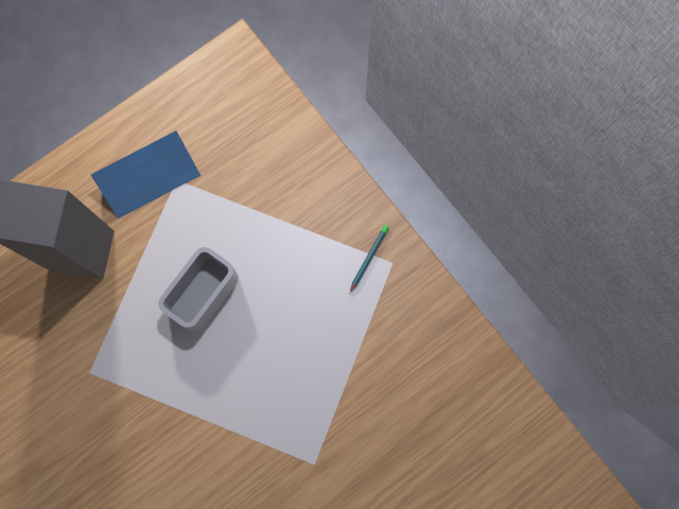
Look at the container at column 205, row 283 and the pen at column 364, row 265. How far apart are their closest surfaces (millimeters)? Approximately 142 millimetres.
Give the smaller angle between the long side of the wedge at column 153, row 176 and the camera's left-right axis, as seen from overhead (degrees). Approximately 29 degrees.
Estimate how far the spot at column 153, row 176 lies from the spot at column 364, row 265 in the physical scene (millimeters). Approximately 293 millimetres.
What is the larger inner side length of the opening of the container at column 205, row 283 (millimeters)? Approximately 83 millimetres.
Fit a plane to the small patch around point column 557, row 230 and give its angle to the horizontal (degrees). Approximately 90 degrees.
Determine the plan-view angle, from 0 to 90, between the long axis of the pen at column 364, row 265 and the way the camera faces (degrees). Approximately 29 degrees.
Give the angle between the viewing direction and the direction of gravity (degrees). Approximately 12 degrees.
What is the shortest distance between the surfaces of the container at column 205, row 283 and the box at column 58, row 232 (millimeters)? Approximately 90 millimetres.
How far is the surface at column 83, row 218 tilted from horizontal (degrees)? Approximately 90 degrees.
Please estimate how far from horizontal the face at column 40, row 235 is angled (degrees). Approximately 0 degrees.
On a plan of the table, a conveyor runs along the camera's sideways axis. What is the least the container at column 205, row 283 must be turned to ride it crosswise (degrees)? Approximately 36 degrees.
